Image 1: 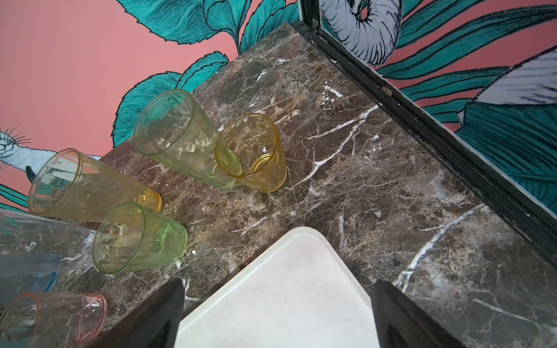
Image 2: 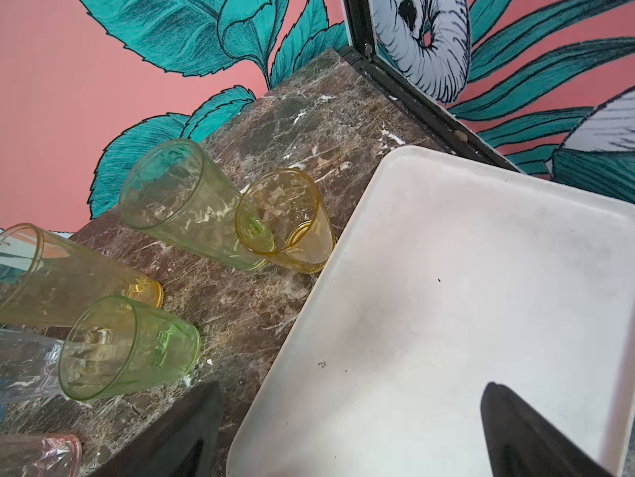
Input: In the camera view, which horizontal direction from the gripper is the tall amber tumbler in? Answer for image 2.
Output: left
